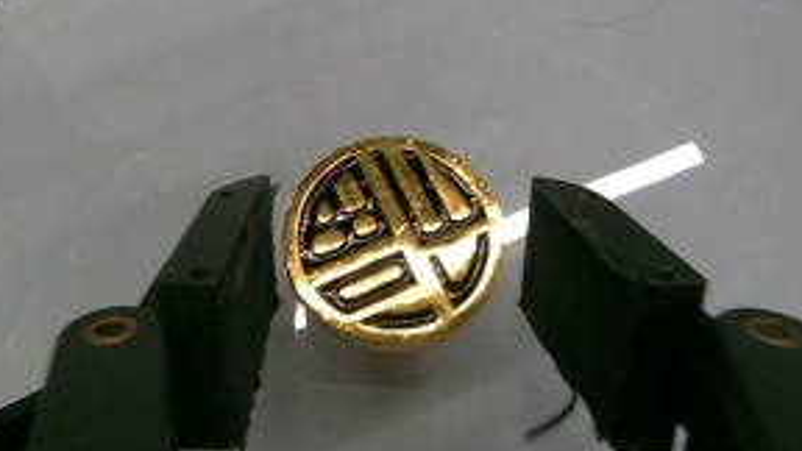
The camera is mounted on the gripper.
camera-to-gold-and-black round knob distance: 9.0 centimeters
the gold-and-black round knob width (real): 3.1 centimeters
